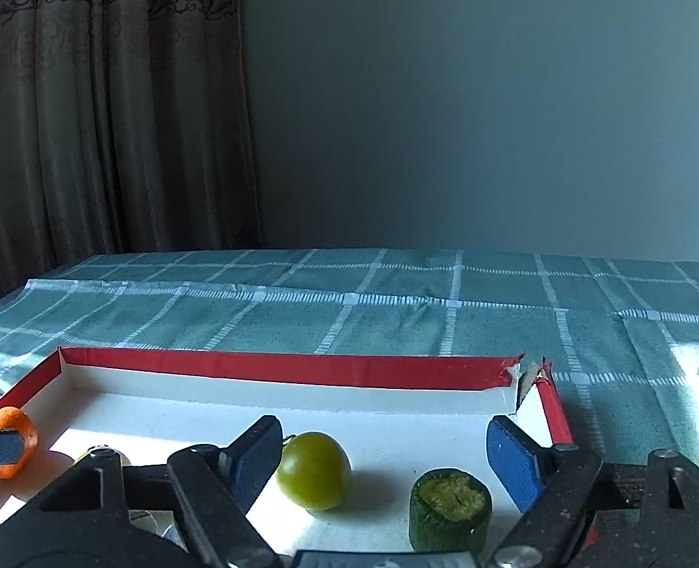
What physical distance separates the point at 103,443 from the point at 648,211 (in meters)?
0.99

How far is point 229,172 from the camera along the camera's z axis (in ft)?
4.12

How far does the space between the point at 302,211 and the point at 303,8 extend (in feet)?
1.87

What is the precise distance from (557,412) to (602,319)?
188mm

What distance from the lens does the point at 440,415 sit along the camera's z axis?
0.796 feet

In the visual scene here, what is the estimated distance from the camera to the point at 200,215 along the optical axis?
1.17m

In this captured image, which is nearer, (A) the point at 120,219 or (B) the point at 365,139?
(A) the point at 120,219

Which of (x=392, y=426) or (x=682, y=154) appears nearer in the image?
(x=392, y=426)

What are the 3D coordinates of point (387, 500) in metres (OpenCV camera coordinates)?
(0.016, 0.098, 0.192)

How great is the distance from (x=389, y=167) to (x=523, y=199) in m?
0.33

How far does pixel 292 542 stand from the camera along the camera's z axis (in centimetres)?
17.3

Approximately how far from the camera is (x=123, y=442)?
235 mm

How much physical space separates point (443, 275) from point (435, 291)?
0.04 meters

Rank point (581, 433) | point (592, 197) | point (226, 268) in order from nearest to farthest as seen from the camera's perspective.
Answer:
point (581, 433), point (226, 268), point (592, 197)

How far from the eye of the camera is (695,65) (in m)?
0.64

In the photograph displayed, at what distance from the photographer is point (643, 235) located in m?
0.83

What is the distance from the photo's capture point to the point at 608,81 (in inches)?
30.06

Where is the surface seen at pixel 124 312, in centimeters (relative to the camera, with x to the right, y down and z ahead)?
(-22.8, 2.6, 42.4)

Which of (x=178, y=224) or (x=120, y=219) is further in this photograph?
(x=178, y=224)

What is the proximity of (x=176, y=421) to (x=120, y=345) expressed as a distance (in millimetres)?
146

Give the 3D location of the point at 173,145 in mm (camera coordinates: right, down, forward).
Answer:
(-460, -361, 1090)

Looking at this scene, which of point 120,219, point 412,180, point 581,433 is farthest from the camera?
point 412,180

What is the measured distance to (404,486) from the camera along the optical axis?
0.20m
